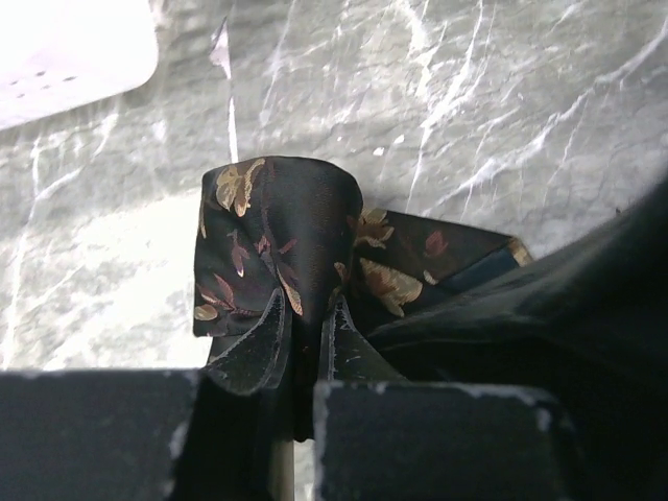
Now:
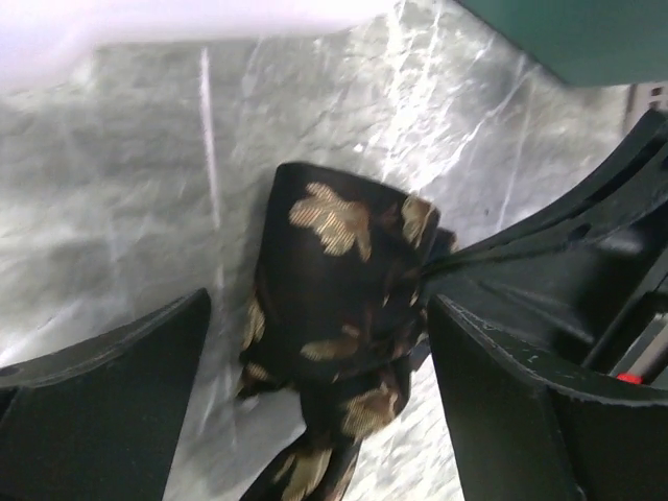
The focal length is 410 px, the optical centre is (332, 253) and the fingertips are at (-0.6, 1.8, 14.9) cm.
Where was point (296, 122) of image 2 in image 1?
[308, 138]
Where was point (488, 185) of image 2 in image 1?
[617, 173]
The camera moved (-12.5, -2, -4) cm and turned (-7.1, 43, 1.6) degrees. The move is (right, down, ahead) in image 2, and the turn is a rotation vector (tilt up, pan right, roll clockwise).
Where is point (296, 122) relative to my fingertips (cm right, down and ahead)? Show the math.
Match in image 1: (308, 138)
Lens distortion: small
With the camera's turn undone = (308, 138) rotated by (7.1, -43, -1.6) degrees = (-121, 16)
Parallax in x = -121 - 296 = -417 px
Pixels from centre = -121 - 332 = -453 px
Depth = (focal length · move right - pixels from centre · move ahead) / parallax = (410 · (-12.5) - (-453) · (-4)) / (-417) = (-5125 - 1812) / (-417) = -6937 / (-417) = 16.6 cm
Right of the camera = (x - centre x) · depth / focal length = (296 - 332) · 16.6 / 410 = -1.5 cm
Down from the camera = (y - centre y) · depth / focal length = (122 - 253) · 16.6 / 410 = -5.3 cm
Offset = (right, down, depth) - fingertips = (-1.5, -5.3, 16.6) - (-0.6, 1.8, 14.9) = (-0.9, -7.1, 1.7) cm
Is that point where the fingertips would close? no
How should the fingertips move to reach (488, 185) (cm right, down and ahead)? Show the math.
Match in image 1: (617, 173)
Lens distortion: small
With the camera's turn undone = (617, 173) rotated by (7.1, -43, -1.6) degrees = (273, 133)
Parallax in x = 273 - 488 = -215 px
Pixels from centre = 273 - 332 = -59 px
Depth = (focal length · move right - pixels from centre · move ahead) / parallax = (410 · (-12.5) - (-59) · (-4)) / (-215) = (-5125 - 236) / (-215) = -5361 / (-215) = 24.9 cm
Right of the camera = (x - centre x) · depth / focal length = (488 - 332) · 24.9 / 410 = 9.5 cm
Down from the camera = (y - centre y) · depth / focal length = (185 - 253) · 24.9 / 410 = -4.1 cm
Offset = (right, down, depth) - fingertips = (9.5, -4.1, 24.9) - (-0.6, 1.8, 14.9) = (10.1, -5.9, 10.0) cm
Is that point where the fingertips would close? no
